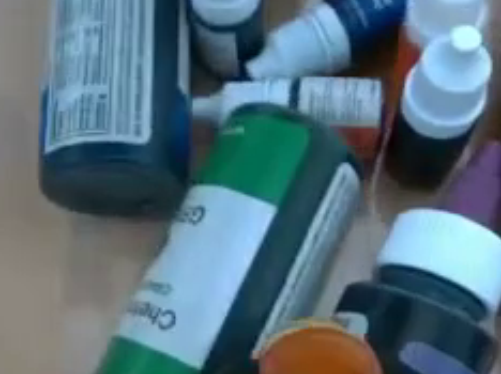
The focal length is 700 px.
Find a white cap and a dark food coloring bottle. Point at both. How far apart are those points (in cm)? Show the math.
White cap: at (442, 244), depth ≈ 13.0 cm
Dark food coloring bottle: at (112, 103), depth ≈ 14.6 cm
Difference in the image plane ≈ 7.2 cm
Depth difference = 14.6 − 13.0 = 1.6 cm
Distance = √(difference in the image plane² + depth difference²) = √(7.2² + 1.6²) = 7.4 cm
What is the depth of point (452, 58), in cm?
13.2
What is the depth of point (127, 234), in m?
0.170
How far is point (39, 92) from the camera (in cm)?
18.3
